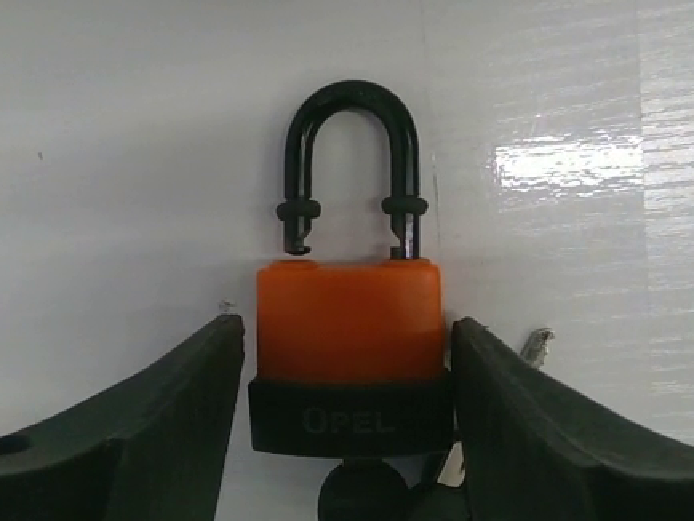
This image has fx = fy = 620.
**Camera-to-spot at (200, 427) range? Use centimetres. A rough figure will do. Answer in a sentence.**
It's roughly 11 cm from the lens.

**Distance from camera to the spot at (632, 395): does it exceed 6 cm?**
Yes.

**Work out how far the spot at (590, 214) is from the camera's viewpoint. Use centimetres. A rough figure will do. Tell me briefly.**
Roughly 14 cm.

